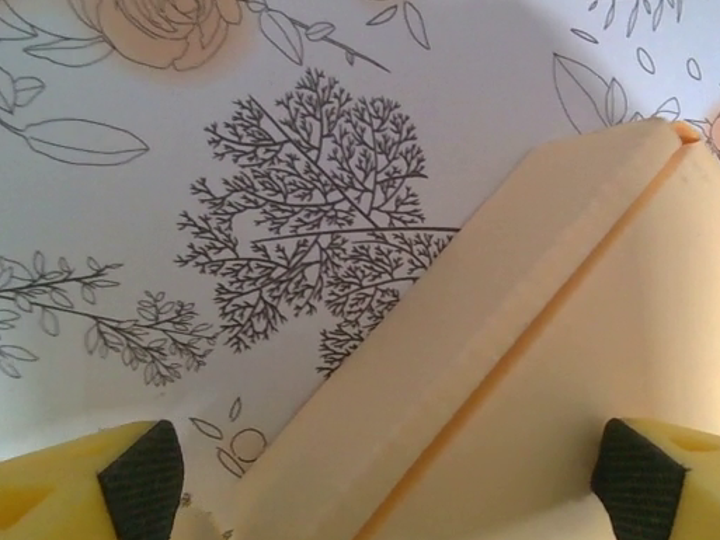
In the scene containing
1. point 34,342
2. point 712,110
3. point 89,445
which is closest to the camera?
point 89,445

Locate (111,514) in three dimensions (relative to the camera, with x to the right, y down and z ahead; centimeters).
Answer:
(-3.3, 3.3, 7.6)

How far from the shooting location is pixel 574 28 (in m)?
0.124

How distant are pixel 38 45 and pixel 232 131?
0.118 feet

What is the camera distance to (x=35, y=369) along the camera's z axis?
104 millimetres

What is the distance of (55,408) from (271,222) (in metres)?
0.054

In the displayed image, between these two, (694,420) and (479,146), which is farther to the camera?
(479,146)

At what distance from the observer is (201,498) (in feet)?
0.381

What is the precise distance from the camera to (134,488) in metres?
0.082

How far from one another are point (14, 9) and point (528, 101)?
10.4 centimetres

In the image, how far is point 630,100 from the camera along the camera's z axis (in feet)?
0.431

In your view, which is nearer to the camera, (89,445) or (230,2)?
(89,445)

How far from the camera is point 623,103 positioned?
13.1cm

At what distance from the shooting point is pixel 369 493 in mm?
87

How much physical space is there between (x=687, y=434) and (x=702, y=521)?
1.8cm

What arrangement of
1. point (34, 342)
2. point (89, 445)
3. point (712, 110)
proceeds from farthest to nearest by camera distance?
1. point (712, 110)
2. point (34, 342)
3. point (89, 445)

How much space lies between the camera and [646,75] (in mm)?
131

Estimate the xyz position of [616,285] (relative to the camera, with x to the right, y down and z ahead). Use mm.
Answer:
(43, 3, 90)

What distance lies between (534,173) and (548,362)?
45mm

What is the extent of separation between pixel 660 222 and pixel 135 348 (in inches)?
3.89

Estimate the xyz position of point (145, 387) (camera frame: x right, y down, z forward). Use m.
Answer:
(-0.042, 0.023, 0.110)

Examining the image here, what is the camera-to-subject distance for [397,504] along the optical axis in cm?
8.8
